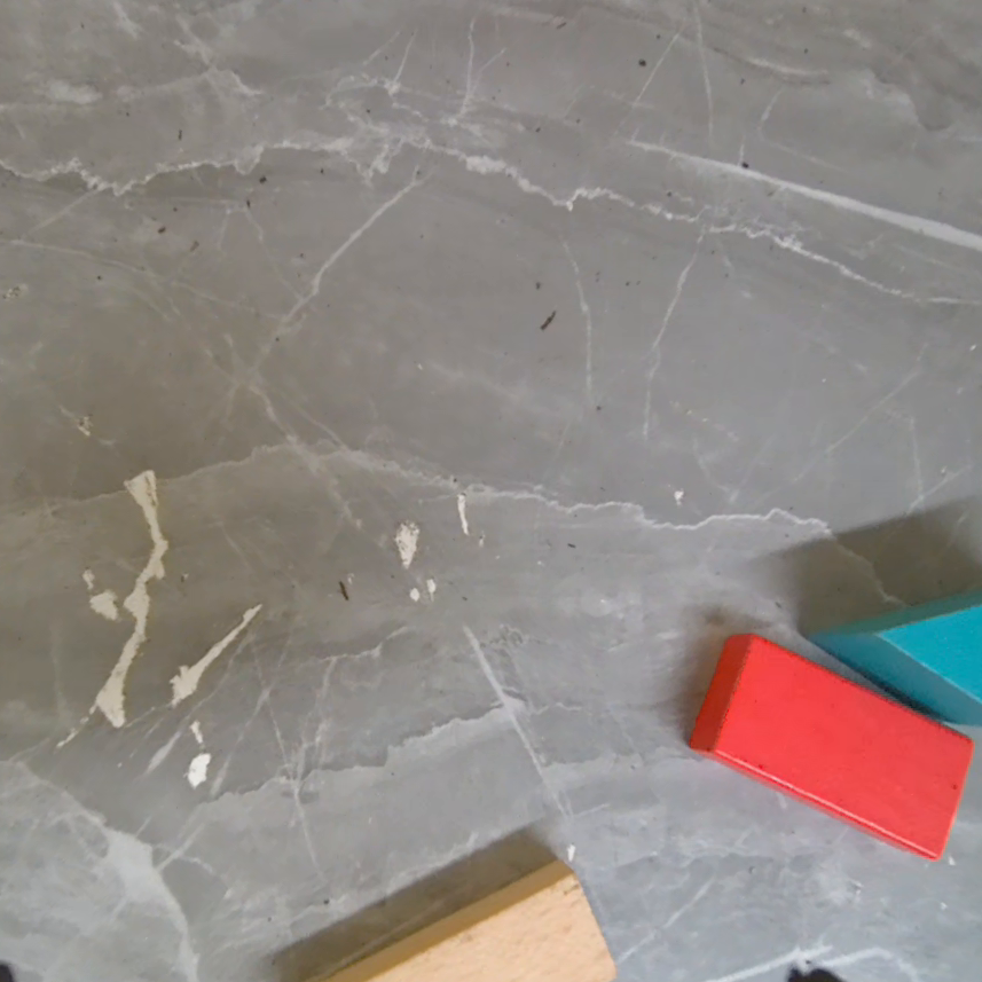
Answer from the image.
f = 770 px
Wider than 40 mm? I mean the red rectangular block @ <792, 724>.
A) No B) Yes
A) No

How long does the red rectangular block @ <792, 724> measure from end to end?
A) 43 mm B) 91 mm C) 62 mm D) 30 mm
C) 62 mm

How far is the light-blue block @ <968, 652> from me, looking through this camera?
A) 275 mm B) 173 mm C) 438 mm
B) 173 mm

